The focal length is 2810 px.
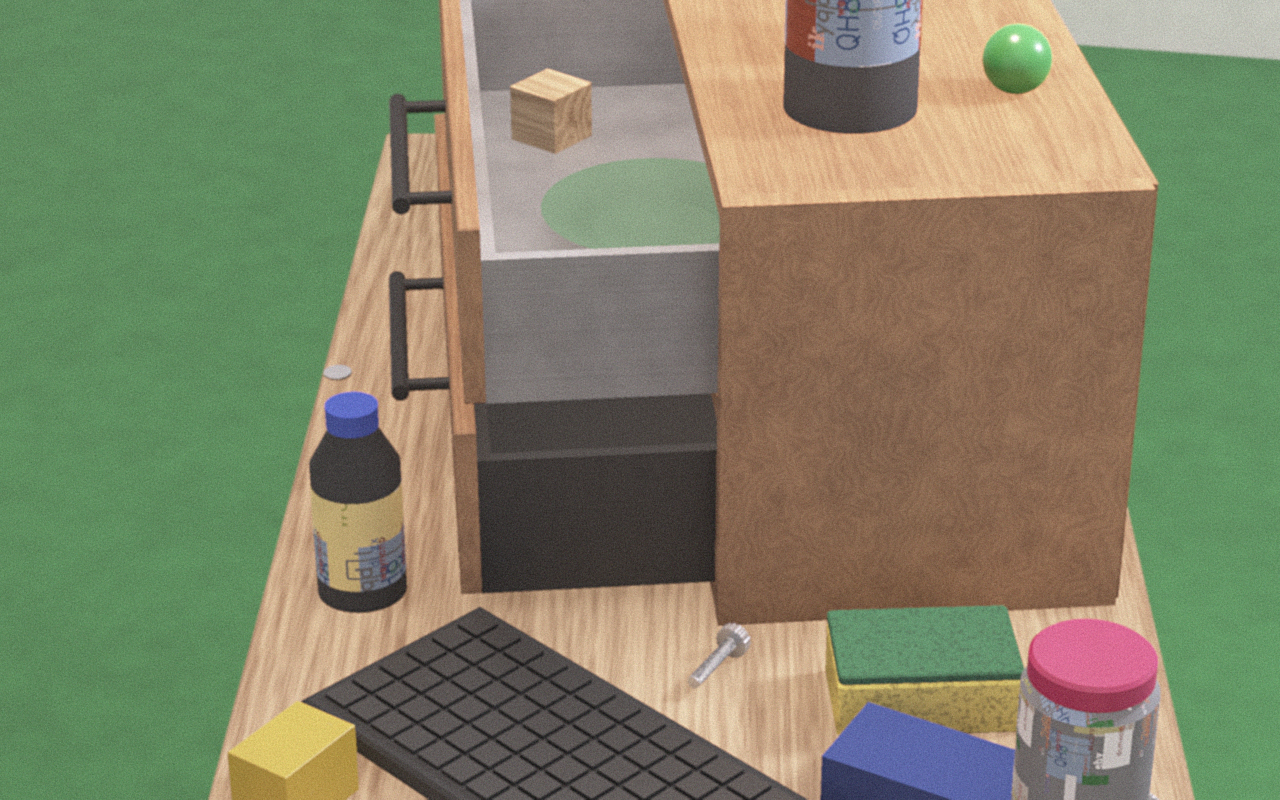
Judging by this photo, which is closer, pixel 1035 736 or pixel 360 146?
pixel 1035 736

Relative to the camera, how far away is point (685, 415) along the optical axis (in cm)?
177.4

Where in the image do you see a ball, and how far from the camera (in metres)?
(1017, 59), 1.572 metres

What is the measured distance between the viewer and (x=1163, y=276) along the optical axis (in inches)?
154.78

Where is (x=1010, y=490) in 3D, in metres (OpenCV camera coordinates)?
(0.207, 0.051, 1.571)

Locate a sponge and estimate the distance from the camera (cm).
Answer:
(926,665), 149.3 cm

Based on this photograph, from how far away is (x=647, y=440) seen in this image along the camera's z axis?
1.747m

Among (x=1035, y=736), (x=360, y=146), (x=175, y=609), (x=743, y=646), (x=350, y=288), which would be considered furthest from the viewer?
(x=360, y=146)

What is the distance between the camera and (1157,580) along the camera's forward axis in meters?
3.254

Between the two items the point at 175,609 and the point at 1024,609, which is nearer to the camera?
the point at 1024,609

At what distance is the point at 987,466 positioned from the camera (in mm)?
1562

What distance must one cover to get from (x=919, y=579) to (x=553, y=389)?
0.785 feet

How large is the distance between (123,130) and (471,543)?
9.617 ft

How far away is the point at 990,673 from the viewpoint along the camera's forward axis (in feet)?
4.880

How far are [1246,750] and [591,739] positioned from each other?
1641mm

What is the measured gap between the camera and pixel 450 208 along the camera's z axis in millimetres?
1796

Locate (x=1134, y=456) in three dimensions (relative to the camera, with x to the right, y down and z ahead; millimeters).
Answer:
(617, 71, 3500)

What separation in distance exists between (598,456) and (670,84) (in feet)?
1.433

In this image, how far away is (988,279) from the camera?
59.20 inches
